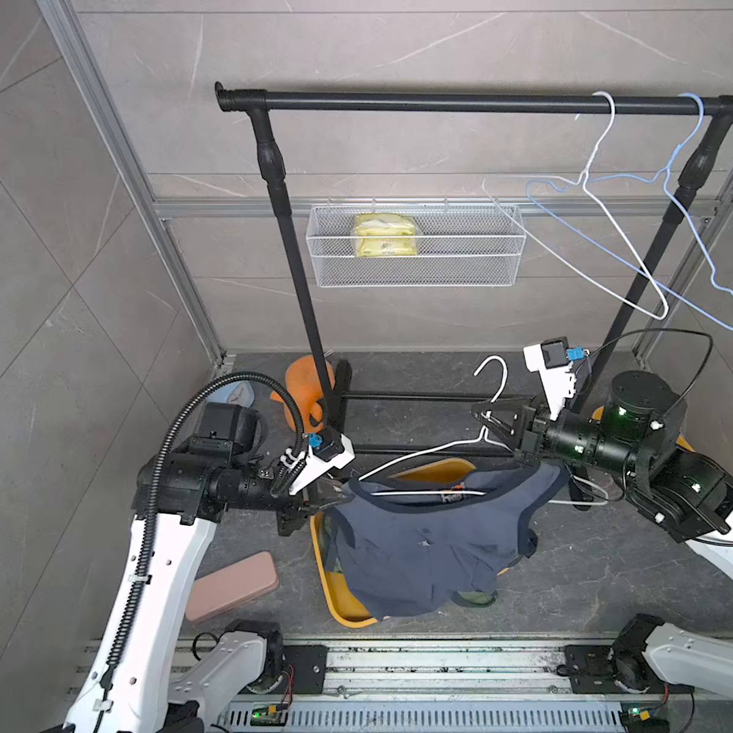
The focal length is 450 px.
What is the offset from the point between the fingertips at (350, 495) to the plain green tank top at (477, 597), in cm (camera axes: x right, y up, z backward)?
20.1, -20.5, -12.9
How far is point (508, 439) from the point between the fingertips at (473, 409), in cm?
6.1
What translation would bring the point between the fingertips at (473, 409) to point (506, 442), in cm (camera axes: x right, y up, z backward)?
3.8, -4.0, 3.0
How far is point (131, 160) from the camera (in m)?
0.853
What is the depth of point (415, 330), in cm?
120.0
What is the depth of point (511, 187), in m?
0.910
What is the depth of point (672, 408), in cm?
42.6
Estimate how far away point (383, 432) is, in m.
1.071
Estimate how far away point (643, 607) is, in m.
0.817
